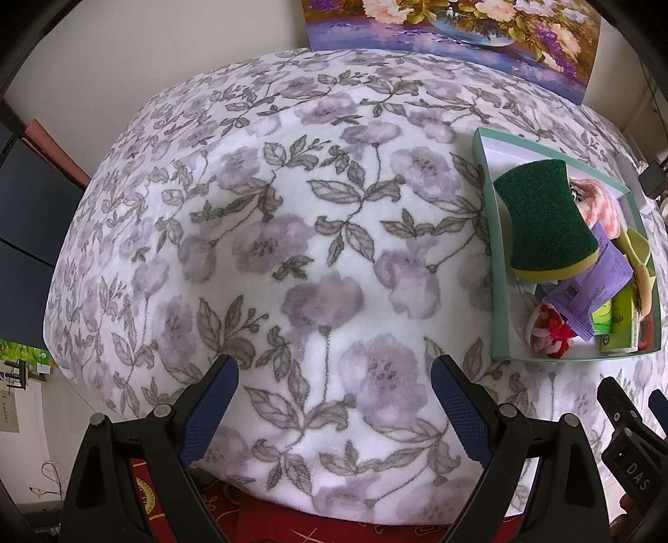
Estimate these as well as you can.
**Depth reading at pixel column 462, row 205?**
211 mm

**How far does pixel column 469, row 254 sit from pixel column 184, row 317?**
270 mm

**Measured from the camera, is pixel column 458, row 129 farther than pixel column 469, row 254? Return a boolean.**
True

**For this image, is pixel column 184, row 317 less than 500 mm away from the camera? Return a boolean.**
True

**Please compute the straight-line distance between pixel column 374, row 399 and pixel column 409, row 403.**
27 mm

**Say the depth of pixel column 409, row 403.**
172 mm

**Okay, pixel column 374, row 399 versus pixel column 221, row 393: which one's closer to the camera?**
Pixel column 221, row 393

